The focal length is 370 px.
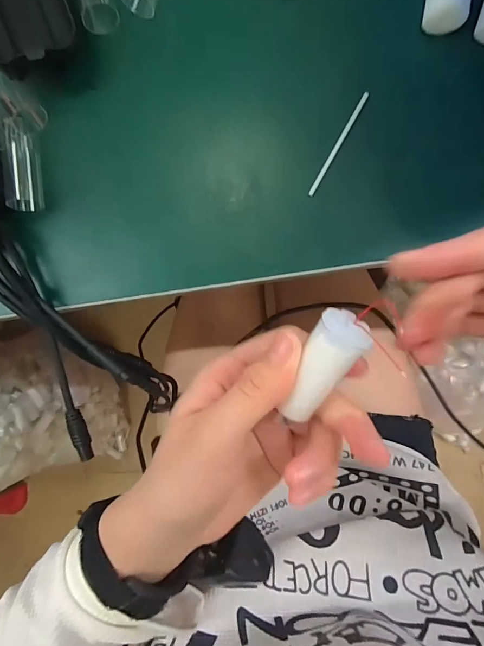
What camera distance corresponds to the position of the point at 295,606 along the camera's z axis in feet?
0.836

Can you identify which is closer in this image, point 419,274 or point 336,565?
point 419,274

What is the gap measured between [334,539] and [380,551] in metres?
0.035

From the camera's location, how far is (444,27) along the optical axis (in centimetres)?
18.8

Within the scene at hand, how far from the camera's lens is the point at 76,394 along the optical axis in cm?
77.0

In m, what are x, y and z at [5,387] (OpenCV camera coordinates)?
(-0.443, 0.120, 0.677)

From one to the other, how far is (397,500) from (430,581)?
0.068 meters

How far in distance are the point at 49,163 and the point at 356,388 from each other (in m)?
0.382

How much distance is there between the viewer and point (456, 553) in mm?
278

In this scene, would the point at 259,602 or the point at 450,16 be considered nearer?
the point at 450,16

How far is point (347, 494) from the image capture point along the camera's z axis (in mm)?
336

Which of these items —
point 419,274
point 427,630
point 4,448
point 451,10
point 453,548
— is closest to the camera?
point 419,274

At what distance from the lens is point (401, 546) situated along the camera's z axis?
28.2 centimetres

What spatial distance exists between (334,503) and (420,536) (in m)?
0.071

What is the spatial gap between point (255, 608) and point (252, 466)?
0.464 ft

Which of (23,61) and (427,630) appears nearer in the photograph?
(23,61)

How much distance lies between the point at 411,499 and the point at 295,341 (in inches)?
11.53

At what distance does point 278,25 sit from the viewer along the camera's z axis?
223 millimetres

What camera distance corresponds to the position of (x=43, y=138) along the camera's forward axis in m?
0.223

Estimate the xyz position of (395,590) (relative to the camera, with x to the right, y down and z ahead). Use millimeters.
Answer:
(109, 191, 268)

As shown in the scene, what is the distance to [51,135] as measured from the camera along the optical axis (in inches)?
8.85

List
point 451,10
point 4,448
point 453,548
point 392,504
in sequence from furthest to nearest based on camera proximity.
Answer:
1. point 4,448
2. point 392,504
3. point 453,548
4. point 451,10

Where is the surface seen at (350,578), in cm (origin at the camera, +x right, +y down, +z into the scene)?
(7.8, 18.5, 27.1)
